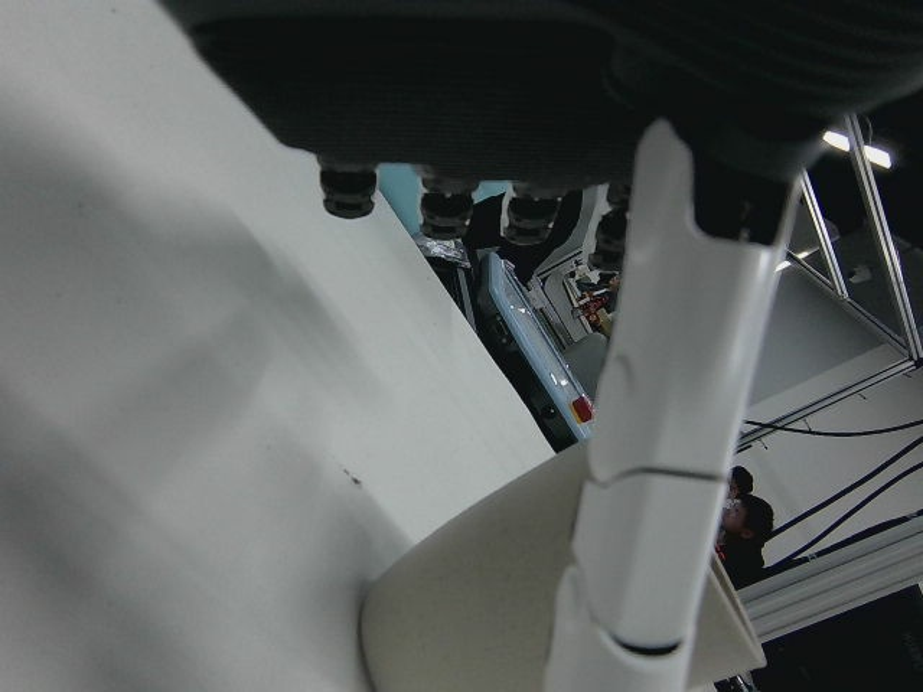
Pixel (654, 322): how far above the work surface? Its height is 4.7 inches.
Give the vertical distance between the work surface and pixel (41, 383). It's 0.0 inches up.
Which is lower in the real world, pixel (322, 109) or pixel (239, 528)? Pixel (239, 528) is lower.
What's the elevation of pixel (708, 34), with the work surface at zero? It's 5.3 inches up.
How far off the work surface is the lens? It's 4.6 inches up.
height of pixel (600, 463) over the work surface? Its height is 4.2 inches.
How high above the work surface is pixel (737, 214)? Its height is 5.2 inches.
